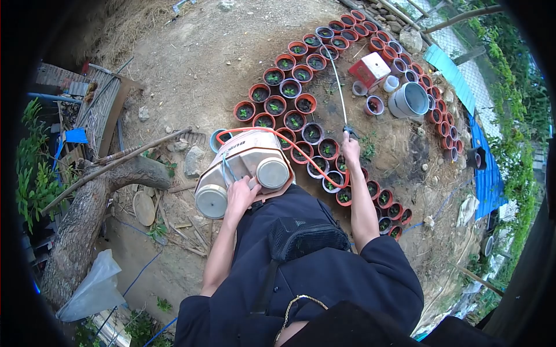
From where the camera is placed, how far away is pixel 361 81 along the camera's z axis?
128.5 cm

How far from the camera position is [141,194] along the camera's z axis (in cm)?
134.1

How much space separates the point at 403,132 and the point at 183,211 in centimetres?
219.4

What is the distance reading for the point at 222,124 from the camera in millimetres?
1414

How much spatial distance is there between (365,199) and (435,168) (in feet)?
5.540

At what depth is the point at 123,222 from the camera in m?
1.379

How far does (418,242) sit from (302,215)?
2.038 metres

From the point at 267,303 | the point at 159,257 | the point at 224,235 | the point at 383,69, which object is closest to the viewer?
the point at 267,303

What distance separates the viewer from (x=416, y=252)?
166.9 centimetres

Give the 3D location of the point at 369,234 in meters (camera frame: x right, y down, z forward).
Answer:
(0.232, 0.162, 0.454)

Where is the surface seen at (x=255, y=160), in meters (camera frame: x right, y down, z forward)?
(-0.107, -0.059, 0.579)

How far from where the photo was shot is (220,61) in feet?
4.295

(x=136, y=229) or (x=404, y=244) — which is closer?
(x=136, y=229)

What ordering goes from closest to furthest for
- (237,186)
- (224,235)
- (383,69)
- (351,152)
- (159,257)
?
(224,235) < (237,186) < (351,152) < (383,69) < (159,257)

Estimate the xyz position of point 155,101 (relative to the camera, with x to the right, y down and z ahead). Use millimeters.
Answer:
(-1368, -788, 1343)

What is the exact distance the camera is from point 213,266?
0.403 m

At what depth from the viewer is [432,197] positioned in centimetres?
154.4

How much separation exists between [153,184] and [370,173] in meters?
1.899

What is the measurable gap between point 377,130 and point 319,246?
142.4cm

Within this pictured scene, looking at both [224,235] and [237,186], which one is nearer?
[224,235]

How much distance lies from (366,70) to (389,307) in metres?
1.602

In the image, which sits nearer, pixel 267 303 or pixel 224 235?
pixel 267 303

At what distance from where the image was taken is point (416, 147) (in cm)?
143.7
